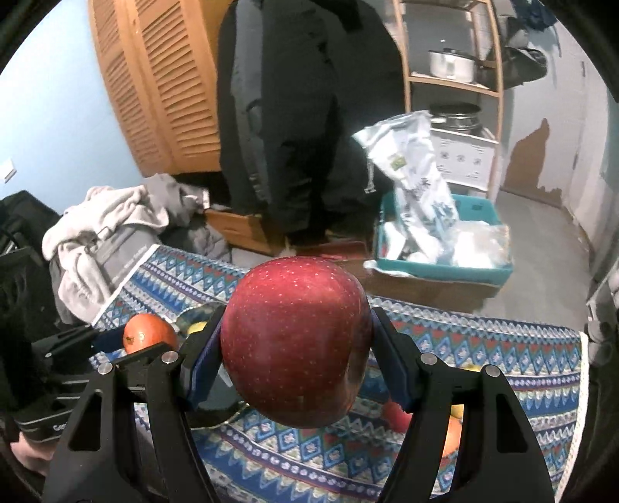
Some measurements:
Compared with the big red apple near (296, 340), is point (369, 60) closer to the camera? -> No.
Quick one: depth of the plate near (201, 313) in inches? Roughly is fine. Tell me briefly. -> The plate near (201, 313) sits 18 in from the camera.
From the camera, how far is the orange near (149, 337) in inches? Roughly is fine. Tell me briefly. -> The depth at the orange near (149, 337) is 5 in.
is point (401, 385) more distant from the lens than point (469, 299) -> No.
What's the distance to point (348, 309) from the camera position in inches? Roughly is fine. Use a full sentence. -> From the look of it, point (348, 309) is 3 in from the camera.
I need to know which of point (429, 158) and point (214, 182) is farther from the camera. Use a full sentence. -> Of point (429, 158) and point (214, 182), the camera is farther from point (214, 182).
